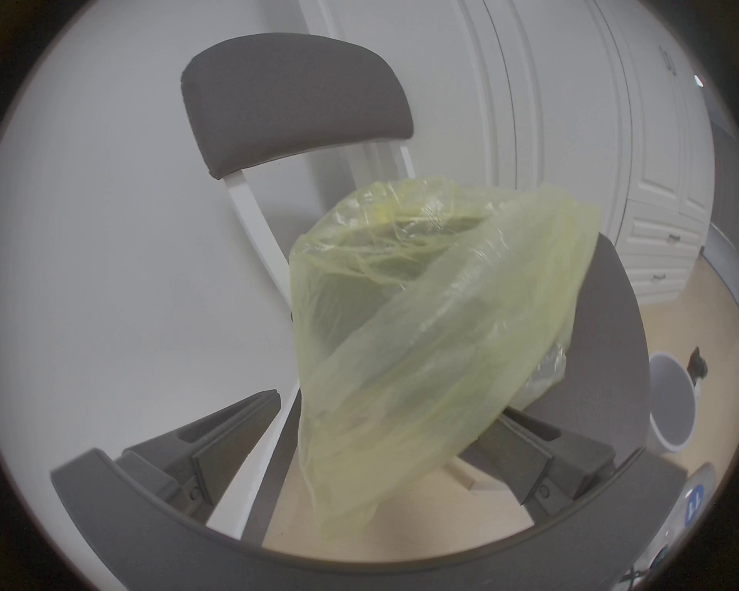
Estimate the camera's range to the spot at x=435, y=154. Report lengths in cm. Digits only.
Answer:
38.1
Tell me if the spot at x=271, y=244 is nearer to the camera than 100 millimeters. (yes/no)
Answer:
No
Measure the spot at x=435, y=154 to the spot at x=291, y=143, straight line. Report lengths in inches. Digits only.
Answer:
13.1
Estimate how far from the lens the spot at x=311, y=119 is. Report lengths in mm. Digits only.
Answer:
195
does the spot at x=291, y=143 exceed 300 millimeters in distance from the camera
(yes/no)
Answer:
No
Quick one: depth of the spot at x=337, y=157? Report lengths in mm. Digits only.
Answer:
705
